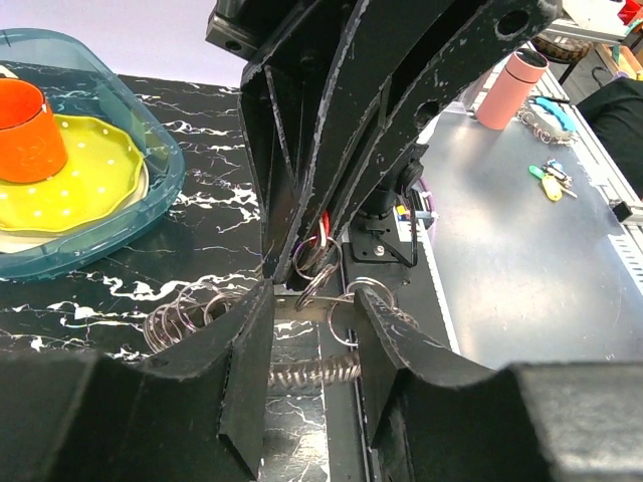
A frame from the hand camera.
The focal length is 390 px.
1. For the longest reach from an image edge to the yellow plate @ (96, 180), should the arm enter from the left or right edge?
right
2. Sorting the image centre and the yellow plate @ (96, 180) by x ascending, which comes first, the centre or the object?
the object
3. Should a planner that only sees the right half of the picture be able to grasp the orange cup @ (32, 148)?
no
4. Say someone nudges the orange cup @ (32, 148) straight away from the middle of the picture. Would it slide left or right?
left
